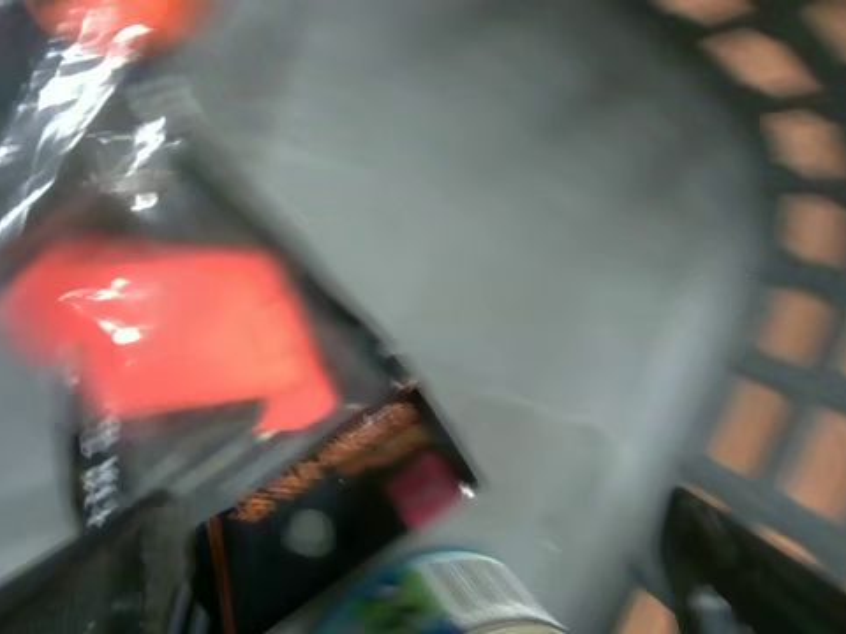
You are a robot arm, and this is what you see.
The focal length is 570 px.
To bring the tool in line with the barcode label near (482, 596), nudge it right.
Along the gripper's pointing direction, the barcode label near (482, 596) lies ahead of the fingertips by 26 millimetres.
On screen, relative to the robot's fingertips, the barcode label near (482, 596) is lower.
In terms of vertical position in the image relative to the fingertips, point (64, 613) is further down.
